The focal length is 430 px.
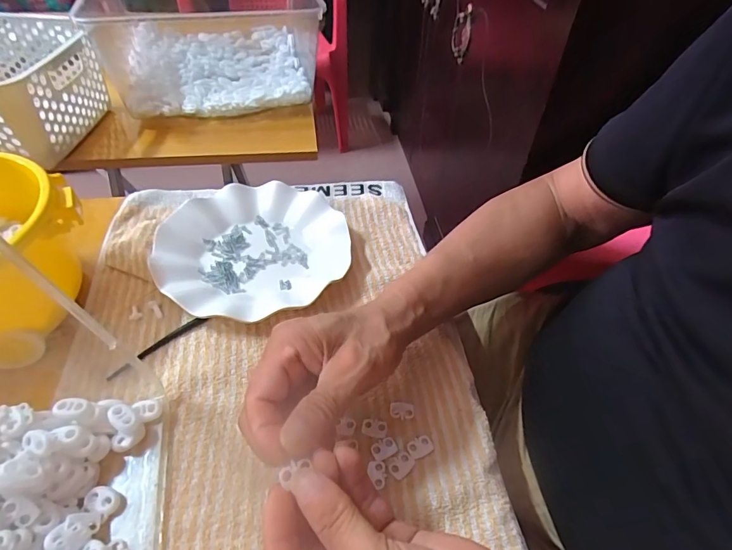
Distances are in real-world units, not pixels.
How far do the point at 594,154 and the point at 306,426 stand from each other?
30.7 centimetres

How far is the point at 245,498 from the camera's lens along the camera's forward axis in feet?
0.928

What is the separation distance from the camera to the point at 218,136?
0.606 m

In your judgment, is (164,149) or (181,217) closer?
(181,217)

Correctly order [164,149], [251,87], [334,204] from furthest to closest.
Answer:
[251,87] → [164,149] → [334,204]

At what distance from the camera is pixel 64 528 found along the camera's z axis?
250 millimetres

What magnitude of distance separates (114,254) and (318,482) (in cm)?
32.8

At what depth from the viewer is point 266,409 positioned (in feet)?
0.799

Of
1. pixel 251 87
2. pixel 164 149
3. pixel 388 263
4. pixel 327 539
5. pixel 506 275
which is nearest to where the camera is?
pixel 327 539

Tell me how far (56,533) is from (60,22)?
619mm

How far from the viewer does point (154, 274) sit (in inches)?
15.00

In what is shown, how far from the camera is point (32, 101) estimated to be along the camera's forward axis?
47.4 centimetres

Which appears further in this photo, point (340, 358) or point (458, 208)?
point (458, 208)

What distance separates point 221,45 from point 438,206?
27.60 inches

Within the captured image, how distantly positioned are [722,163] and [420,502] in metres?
0.263

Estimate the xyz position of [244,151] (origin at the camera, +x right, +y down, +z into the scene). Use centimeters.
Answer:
(-16.4, -16.7, 58.2)

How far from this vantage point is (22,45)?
59.1 centimetres

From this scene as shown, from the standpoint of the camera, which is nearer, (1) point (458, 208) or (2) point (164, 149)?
(2) point (164, 149)

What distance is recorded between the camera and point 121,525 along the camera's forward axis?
26.8 cm

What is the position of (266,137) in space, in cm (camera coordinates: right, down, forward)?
(-13.8, -19.2, 60.1)

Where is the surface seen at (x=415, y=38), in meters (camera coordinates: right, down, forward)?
(0.184, -0.876, 1.593)

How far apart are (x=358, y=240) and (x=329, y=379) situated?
0.231 m

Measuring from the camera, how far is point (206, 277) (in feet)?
1.330
